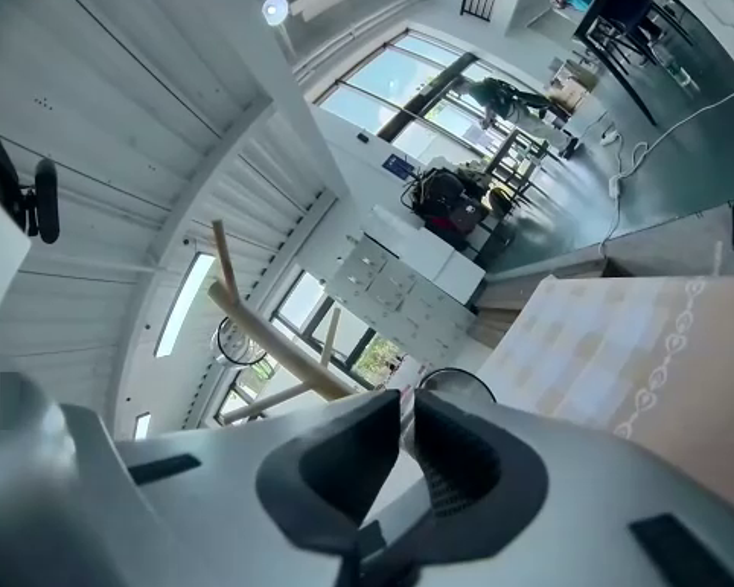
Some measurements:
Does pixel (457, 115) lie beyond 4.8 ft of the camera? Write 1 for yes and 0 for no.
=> 1
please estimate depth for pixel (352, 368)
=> About 11.8 ft.
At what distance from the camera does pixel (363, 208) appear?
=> I'd say 11.0 ft.
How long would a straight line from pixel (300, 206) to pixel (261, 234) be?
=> Somewhere around 2.3 ft.
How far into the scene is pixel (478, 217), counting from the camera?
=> It's roughly 7.7 ft from the lens.
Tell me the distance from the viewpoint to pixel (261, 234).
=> The camera is 9.4 ft from pixel (261, 234).
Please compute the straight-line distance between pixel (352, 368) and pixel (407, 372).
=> It comes to 3.3 ft.
